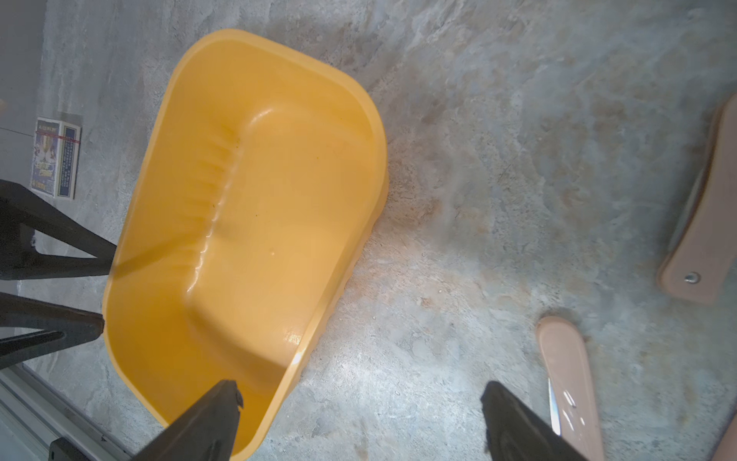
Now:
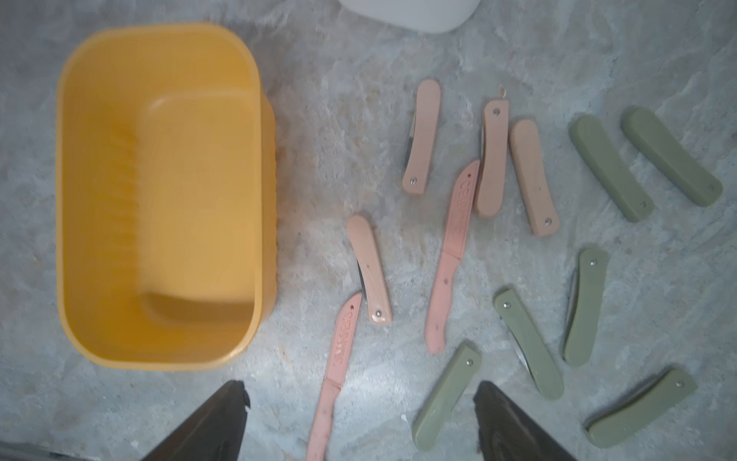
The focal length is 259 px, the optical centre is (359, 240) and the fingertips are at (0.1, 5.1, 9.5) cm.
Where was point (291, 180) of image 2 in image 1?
[446, 246]
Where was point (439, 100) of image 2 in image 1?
out of view
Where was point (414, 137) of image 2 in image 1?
[704, 199]
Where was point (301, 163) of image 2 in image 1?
[465, 223]
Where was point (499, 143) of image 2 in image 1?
out of view
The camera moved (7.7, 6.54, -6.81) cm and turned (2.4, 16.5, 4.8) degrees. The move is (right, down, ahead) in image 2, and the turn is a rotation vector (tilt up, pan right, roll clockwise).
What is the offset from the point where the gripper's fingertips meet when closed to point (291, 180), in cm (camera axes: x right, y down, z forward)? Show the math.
Match in image 1: (446, 246)
Lens distortion: small
Without the rotation = (446, 246) rotated by (-2.4, -16.5, -4.8) degrees = (369, 252)
Parallax in x = 369 - 291 = 78 px
Pixels from centre = 369 - 359 = 10 px
Depth = (focal length * move right - pixels from centre * move ahead) / parallax = (259 * 7.7 - 10 * (-6.81)) / 78 = (1994.3 - (-68.1)) / 78 = 2062.4 / 78 = 26.4 cm
Right of the camera ≈ -6.9 cm
Down from the camera ≈ -5.8 cm
From the fingertips = (right, down, depth) - fingertips = (-6.9, -5.8, 26.4) - (0.1, 5.1, 9.5) = (-7.0, -10.9, 16.9) cm
If I closed now, would that point be between the fingertips? no
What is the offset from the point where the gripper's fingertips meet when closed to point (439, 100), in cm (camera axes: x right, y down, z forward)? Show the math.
Match in image 1: out of view, so can't triangulate
Depth by eye ≈ 24.3 cm
Right of the camera ≈ 7.6 cm
Down from the camera ≈ -12.3 cm
From the fingertips = (right, down, depth) - fingertips = (7.6, -12.3, 24.3) - (0.1, 5.1, 9.5) = (7.5, -17.4, 14.8) cm
If I closed now, would that point be between the fingertips? no
